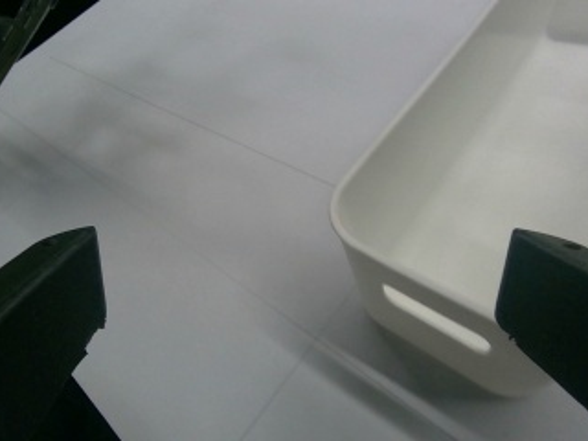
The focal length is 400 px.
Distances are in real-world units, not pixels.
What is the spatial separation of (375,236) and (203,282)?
117 millimetres

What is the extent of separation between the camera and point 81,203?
32.8 centimetres

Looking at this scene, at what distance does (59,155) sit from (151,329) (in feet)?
0.757

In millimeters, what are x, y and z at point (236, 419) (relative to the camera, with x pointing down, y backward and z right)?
(105, -209, -31)

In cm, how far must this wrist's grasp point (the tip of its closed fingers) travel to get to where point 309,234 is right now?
15.0

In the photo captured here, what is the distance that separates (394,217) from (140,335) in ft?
0.561

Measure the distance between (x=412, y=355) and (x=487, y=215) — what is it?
0.094 metres

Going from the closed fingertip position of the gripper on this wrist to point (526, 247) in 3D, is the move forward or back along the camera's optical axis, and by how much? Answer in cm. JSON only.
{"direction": "back", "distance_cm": 2.5}

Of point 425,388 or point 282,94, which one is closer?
point 425,388

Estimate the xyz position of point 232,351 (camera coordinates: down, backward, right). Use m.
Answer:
(0.076, -0.230, -0.036)

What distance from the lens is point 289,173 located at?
296 millimetres

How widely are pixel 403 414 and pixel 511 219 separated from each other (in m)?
0.125

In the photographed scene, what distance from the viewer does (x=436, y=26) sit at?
35.6cm

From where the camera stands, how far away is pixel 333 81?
13.55 inches

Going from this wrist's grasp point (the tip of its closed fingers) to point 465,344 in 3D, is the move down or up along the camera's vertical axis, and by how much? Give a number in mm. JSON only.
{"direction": "down", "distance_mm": 40}

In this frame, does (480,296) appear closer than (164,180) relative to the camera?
Yes

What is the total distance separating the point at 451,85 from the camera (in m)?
0.197

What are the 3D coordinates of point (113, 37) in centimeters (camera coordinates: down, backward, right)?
(-23.1, -48.4, -22.8)

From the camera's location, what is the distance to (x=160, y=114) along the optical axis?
373 millimetres

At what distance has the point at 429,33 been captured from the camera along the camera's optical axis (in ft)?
1.153

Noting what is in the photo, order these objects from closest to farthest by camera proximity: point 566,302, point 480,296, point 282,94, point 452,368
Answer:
point 566,302 < point 452,368 < point 480,296 < point 282,94

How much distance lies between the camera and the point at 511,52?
0.273 m

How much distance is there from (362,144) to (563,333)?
230 millimetres

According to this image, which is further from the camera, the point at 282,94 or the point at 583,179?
the point at 282,94

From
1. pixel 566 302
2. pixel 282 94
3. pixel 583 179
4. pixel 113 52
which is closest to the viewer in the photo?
pixel 566 302

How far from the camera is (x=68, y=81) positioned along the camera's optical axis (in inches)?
17.66

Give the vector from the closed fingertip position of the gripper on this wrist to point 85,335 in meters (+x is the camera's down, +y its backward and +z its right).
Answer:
(0.017, 0.035, -0.042)
